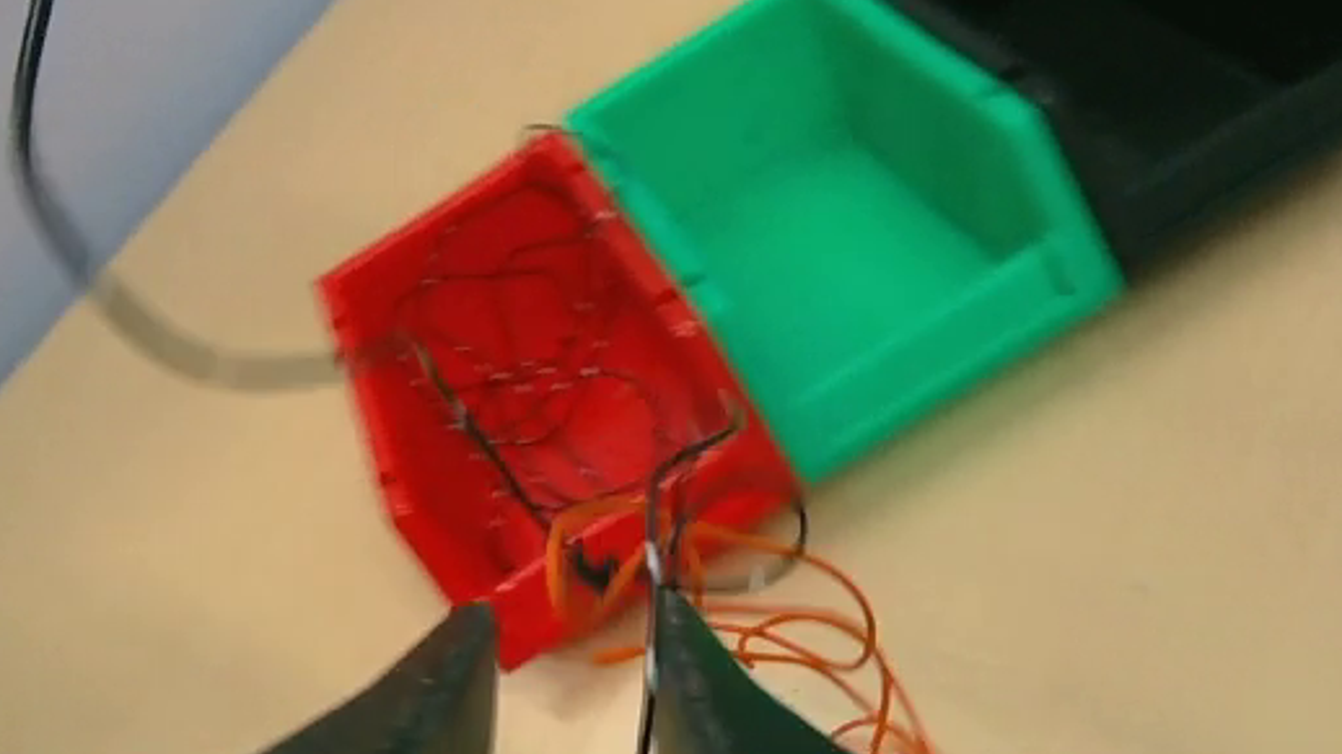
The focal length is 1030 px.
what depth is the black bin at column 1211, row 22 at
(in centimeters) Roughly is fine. That's 38 centimeters.
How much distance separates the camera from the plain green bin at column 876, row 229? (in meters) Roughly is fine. Roughly 0.41 meters.
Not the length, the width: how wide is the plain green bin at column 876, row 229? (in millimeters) roughly 119 millimeters
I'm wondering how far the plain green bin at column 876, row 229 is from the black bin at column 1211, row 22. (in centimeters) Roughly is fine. Somewhere around 14 centimeters.
